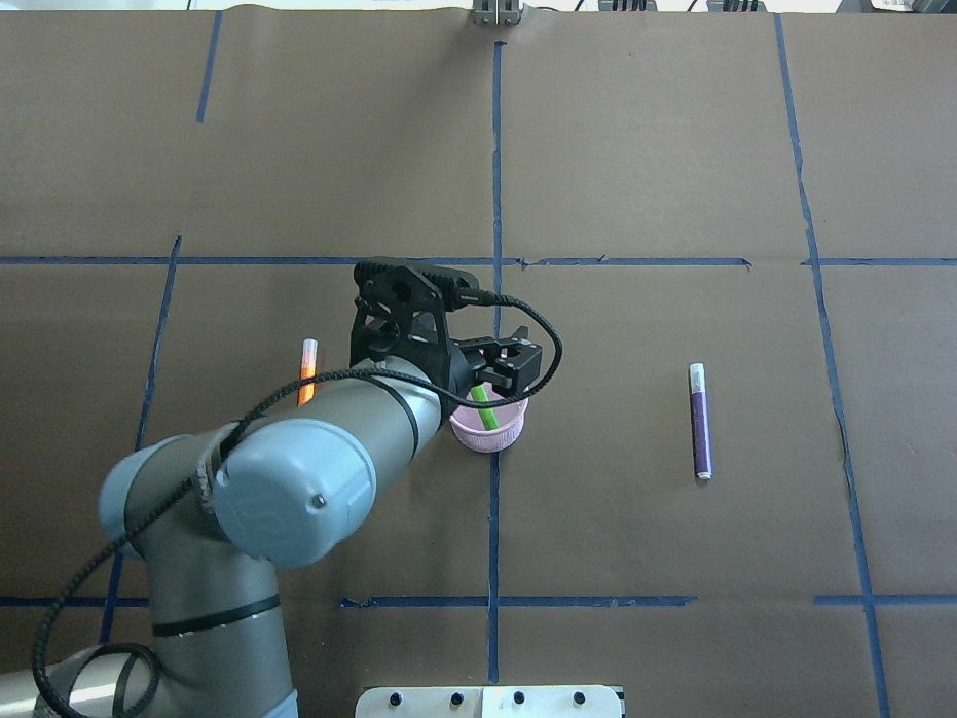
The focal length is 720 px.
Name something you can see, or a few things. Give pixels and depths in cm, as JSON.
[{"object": "white pillar with base", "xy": [374, 701], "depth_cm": 71.0}, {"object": "purple highlighter pen", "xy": [697, 377], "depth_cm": 84.2}, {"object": "aluminium frame post", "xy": [495, 0], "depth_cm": 99.2}]
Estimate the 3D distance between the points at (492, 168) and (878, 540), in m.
0.636
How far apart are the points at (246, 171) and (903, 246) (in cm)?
84.7
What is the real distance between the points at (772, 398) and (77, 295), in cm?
84.1
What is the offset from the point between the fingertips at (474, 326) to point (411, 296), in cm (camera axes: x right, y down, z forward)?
-3.3, -1.5, -18.1
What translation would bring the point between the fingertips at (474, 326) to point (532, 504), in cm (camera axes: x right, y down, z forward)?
5.8, 19.2, 12.1
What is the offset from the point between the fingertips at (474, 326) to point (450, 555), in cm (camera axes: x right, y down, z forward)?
-3.1, 24.2, 10.0
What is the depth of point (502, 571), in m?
0.767
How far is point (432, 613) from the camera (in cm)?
75.3
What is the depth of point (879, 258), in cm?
90.0
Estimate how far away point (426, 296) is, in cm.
48.3
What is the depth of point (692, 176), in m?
0.943
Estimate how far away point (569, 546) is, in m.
0.775
